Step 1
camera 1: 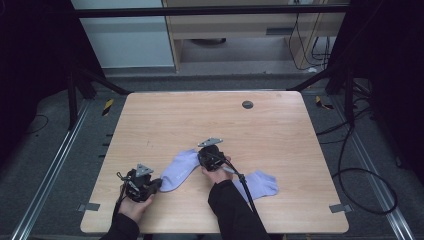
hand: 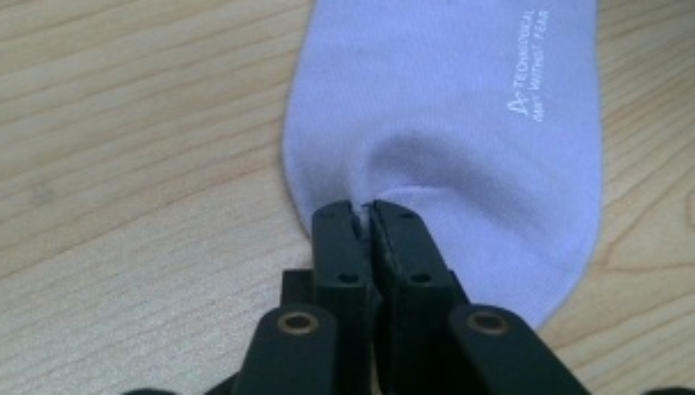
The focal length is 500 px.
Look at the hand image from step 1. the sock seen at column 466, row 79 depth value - 12.3 cm
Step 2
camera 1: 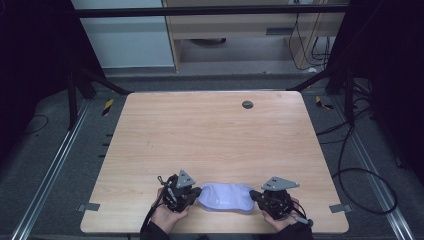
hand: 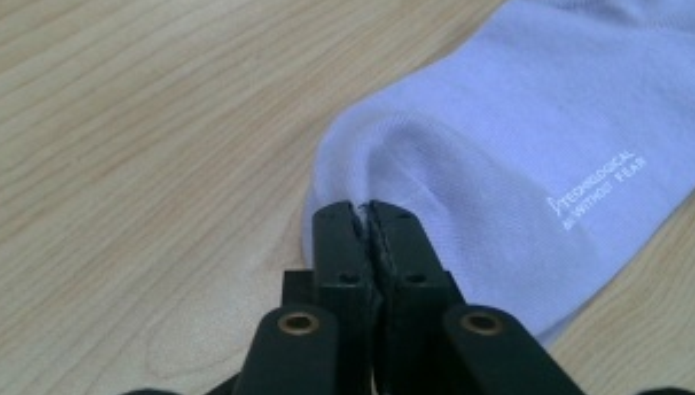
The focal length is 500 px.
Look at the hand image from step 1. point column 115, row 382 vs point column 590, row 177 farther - Point column 590, row 177
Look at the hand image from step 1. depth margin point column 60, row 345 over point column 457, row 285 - 2.0 cm
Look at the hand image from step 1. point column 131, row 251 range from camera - 10.9 cm
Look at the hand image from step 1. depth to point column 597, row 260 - 12.3 cm
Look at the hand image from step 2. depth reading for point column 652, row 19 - 19.6 cm
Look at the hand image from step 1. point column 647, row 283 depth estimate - 12.4 cm
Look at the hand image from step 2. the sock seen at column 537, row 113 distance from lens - 16.6 cm
